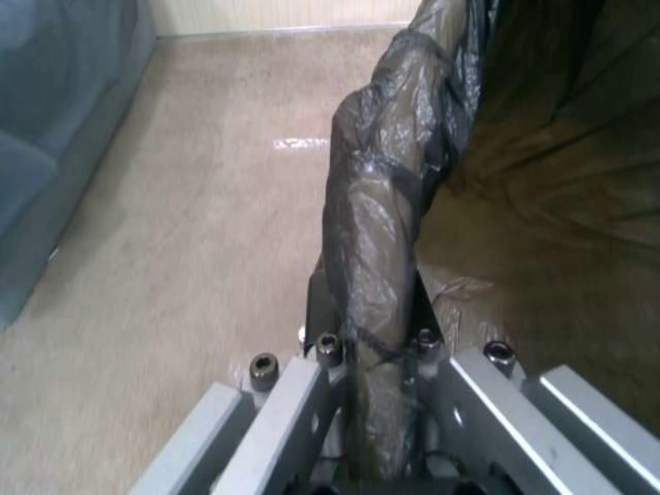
Is pixel [49, 169] farther from the camera than pixel [254, 151]? no
what depth is pixel [189, 216] at
(Unit: cm) Round it. Reply in plain English. It's 66 centimetres away.
Measured from the camera, is pixel [254, 84] farther than pixel [19, 428]? yes
Out of pixel [104, 21] and pixel [251, 335], which one is the farther away? Reply in plain English. pixel [104, 21]
What's the straight distance from pixel [189, 216] over to pixel [19, 428] in cm? Round it. Reply in plain English. That's roughly 34 centimetres.
